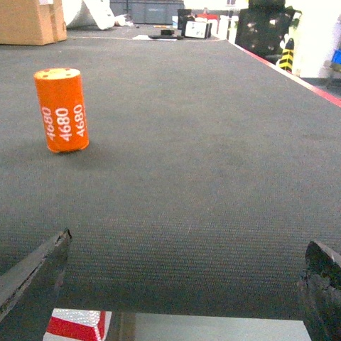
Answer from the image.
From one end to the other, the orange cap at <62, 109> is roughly 3.4 inches.
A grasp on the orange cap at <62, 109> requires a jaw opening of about 1.7 inches.
